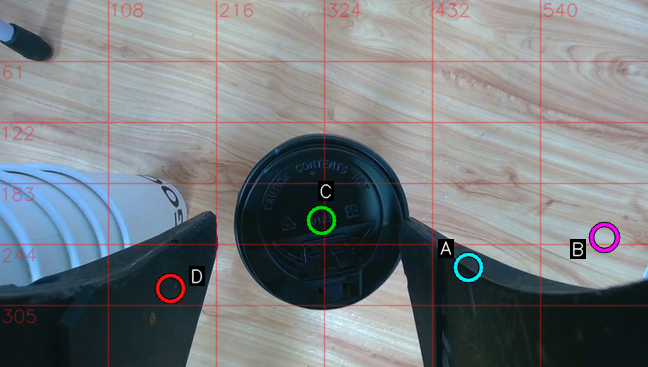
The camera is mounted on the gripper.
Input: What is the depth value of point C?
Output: Somewhere near 14.3 cm.
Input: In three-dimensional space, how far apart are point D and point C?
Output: I get 6.5 cm.
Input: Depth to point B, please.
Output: Looks like 28.0 cm.
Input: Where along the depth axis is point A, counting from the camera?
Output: Somewhere near 8.5 cm.
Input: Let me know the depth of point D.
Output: It's 10.4 cm away.
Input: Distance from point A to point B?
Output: It comes to 28.5 cm.
